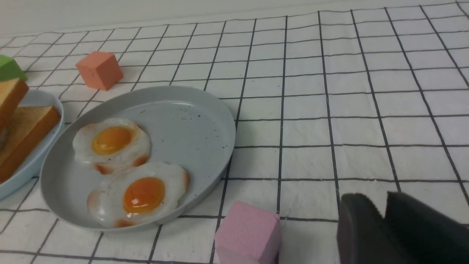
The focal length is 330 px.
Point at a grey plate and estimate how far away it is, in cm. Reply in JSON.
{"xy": [190, 121], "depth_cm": 35.8}
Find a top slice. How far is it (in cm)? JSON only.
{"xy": [11, 94], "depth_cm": 35.5}
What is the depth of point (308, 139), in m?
0.32
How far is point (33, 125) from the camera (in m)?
0.36
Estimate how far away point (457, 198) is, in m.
0.25
